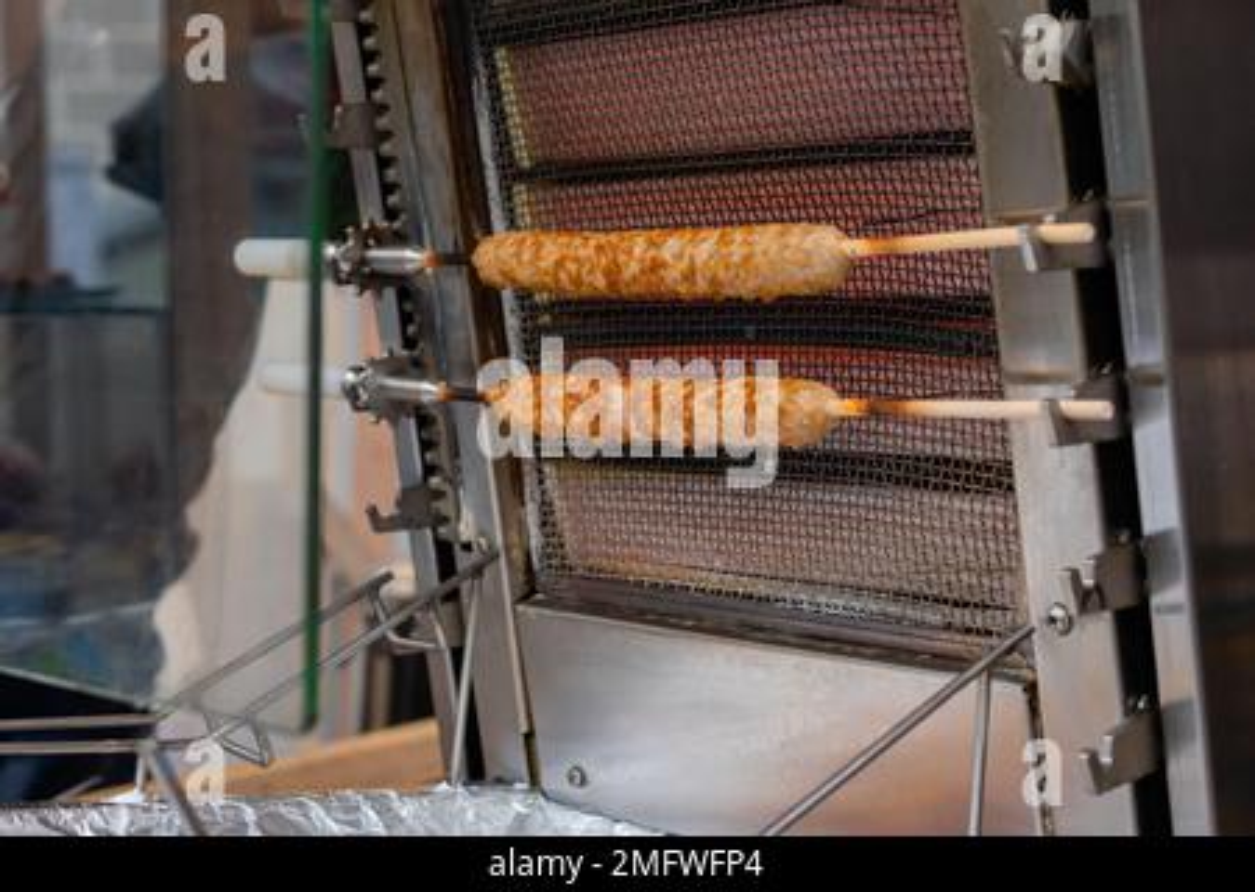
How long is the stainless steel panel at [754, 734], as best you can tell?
About 29 cm.

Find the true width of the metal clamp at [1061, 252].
About 4 cm.

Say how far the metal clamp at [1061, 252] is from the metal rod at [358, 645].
About 51 cm.

